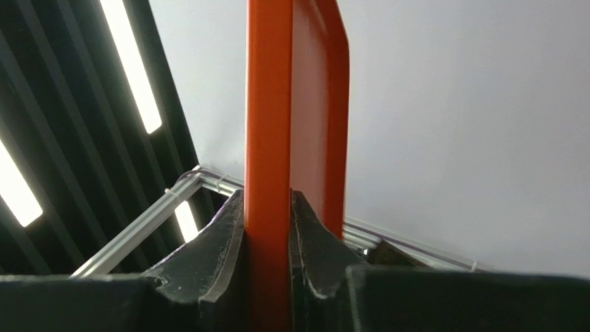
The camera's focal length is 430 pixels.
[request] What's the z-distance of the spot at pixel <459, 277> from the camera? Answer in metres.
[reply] Somewhere near 0.03 m.
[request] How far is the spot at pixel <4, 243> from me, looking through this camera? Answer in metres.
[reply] About 1.70 m.
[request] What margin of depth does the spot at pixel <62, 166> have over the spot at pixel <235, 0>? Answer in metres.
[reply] 1.16 m behind.
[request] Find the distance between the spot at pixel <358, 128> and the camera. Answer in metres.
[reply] 0.66 m from the camera.
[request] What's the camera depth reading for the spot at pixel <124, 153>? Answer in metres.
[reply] Close to 2.09 m.
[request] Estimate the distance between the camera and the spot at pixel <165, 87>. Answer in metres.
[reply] I'd say 2.15 m.
